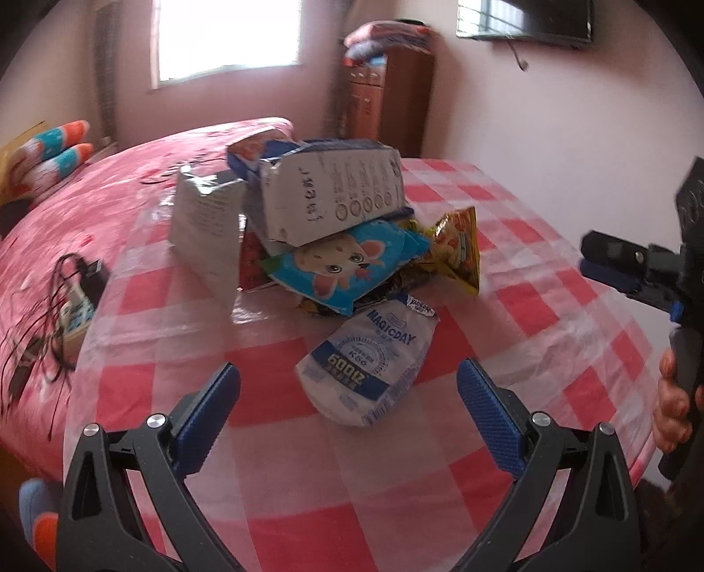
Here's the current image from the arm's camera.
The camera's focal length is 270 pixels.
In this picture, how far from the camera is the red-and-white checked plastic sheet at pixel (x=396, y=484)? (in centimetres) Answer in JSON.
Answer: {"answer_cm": 11.5}
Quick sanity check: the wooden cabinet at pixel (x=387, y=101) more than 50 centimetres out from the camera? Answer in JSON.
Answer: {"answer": true}
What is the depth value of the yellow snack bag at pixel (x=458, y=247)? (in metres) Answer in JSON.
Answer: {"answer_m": 0.196}
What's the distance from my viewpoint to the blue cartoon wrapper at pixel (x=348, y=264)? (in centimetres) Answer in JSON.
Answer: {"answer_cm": 16.7}
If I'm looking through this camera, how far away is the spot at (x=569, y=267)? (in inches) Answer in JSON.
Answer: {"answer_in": 10.4}
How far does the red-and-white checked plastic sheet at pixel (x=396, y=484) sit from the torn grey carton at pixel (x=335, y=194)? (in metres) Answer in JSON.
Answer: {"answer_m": 0.176}
